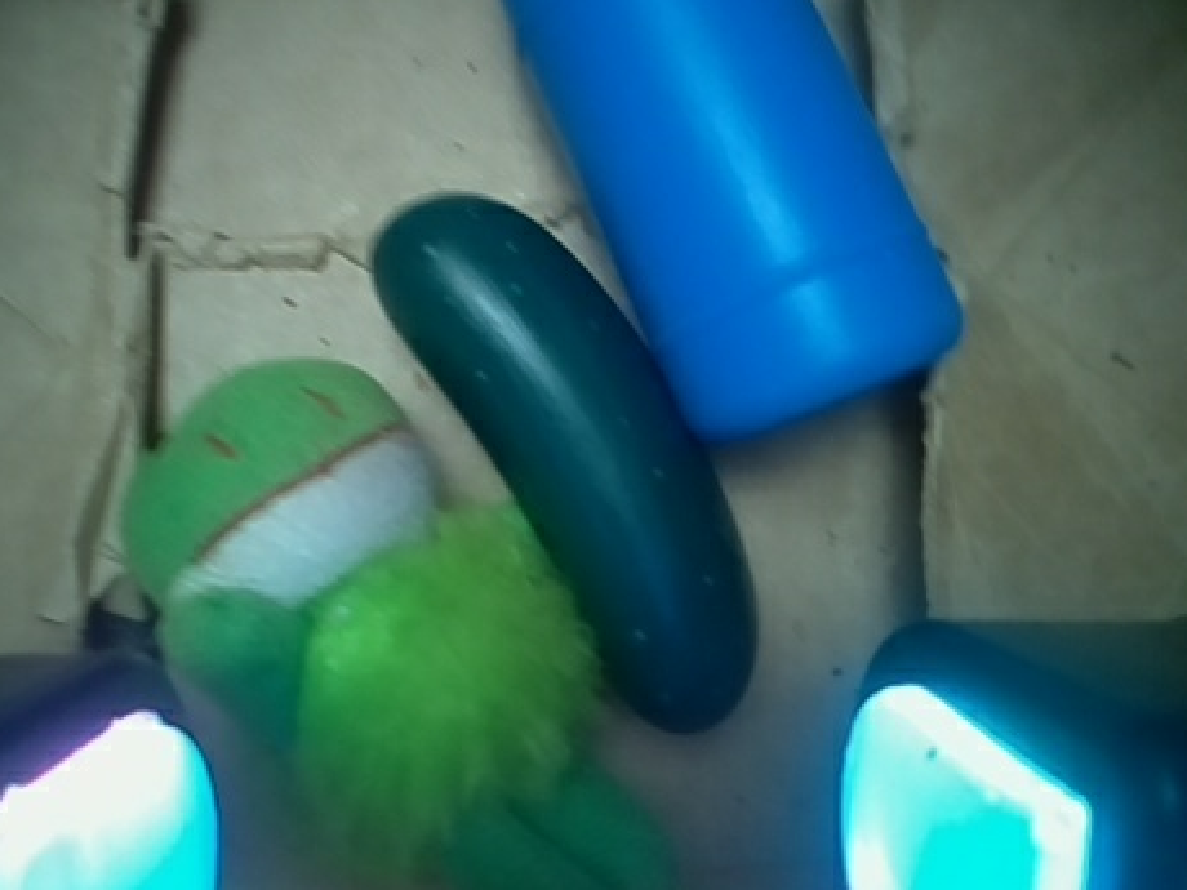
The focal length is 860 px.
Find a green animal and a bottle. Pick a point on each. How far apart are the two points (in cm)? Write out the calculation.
Green animal: at (396, 638), depth ≈ 8.5 cm
Bottle: at (772, 256), depth ≈ 8.5 cm
Gap in the image plane ≈ 5.4 cm
Depth gap = 8.5 - 8.5 = 0.0 cm
Straight-line distance = sqrt(gap in the image plane^2 + depth gap^2) = sqrt(5.4^2 + 0.0^2) = 5.4 cm
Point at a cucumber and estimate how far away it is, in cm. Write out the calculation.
Position in the image: (509, 323)
Edge pixels: (435, 196), (737, 697)
Size in the image = sqrt((737 - 435)^2 + (697 - 196)^2) = 585 px
Actual size ≈ 6.8 cm
Depth = focal length * actual size / size in the image = 860 * 6.8 / 585 = 10.0 cm
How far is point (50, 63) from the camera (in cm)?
12.0
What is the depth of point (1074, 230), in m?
0.110
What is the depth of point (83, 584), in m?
0.106
